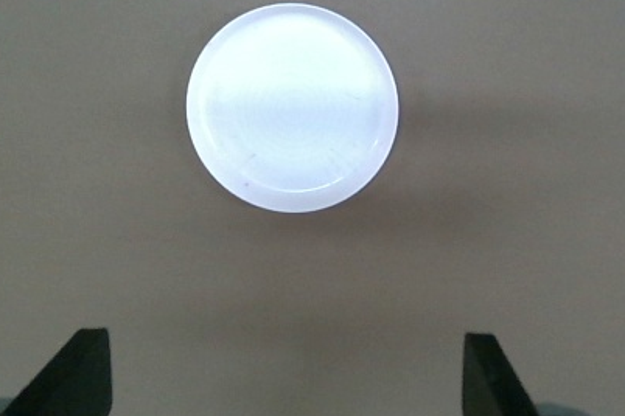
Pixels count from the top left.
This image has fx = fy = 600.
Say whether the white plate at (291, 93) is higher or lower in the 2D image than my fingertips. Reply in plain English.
The white plate at (291, 93) is higher in the 2D image.
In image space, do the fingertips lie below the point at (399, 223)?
Yes.
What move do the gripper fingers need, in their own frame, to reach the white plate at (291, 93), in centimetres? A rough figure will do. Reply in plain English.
You'd move 2 centimetres left, 5 centimetres up and 38 centimetres forward.
